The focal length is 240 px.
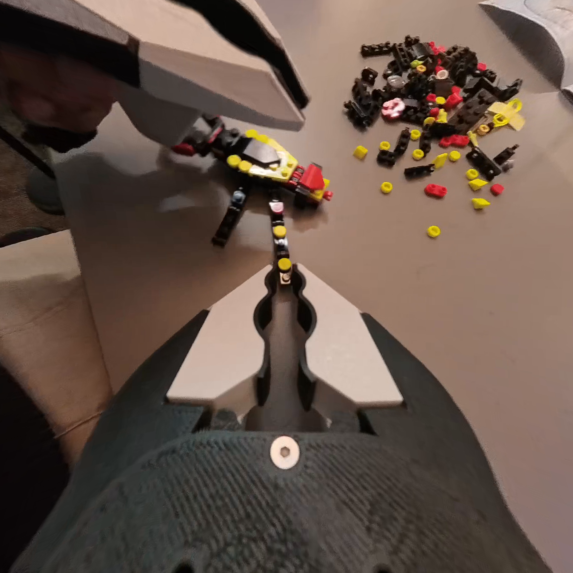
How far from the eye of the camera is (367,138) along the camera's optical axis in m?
0.19

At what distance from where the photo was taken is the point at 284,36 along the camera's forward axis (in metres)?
0.21

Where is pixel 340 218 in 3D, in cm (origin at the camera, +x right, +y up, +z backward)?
(3.9, 4.9, -17.1)

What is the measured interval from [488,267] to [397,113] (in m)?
0.14

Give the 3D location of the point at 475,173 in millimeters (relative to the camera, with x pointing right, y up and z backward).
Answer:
(149, 88, -189)

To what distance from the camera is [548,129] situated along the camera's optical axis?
213 mm

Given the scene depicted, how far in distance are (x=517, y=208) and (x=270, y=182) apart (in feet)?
0.63

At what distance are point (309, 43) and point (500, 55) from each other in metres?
0.19

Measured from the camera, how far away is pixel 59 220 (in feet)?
2.88

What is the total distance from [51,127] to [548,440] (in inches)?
13.05

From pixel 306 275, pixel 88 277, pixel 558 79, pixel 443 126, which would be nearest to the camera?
pixel 306 275

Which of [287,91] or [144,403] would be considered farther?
[287,91]

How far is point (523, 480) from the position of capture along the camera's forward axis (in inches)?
5.32

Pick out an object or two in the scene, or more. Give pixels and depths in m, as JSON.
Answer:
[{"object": "grey table", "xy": [403, 310], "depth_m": 0.157}, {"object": "lego model", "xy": [269, 161], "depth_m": 0.151}]

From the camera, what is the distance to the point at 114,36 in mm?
66

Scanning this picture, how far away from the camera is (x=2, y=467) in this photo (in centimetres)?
10.9

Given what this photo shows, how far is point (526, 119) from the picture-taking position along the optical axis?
214mm

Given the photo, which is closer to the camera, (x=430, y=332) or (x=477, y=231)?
(x=430, y=332)
